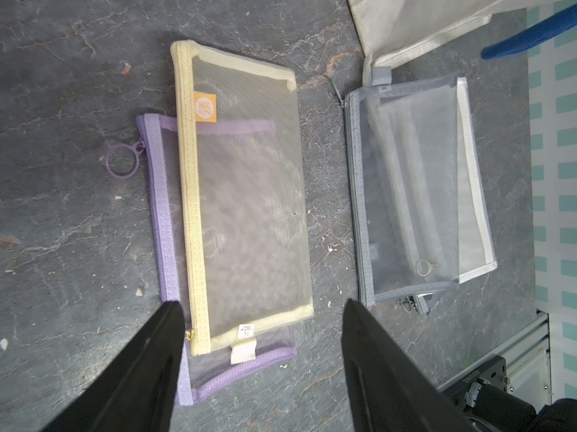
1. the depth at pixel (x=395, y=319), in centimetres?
35.3 cm
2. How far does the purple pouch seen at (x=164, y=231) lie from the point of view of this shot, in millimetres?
195 mm
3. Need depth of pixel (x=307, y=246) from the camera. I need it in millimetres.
275 mm
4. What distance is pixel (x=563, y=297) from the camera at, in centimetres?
59.8 cm
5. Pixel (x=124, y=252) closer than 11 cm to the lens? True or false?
False
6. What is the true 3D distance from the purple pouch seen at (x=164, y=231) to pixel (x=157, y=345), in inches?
5.4 in
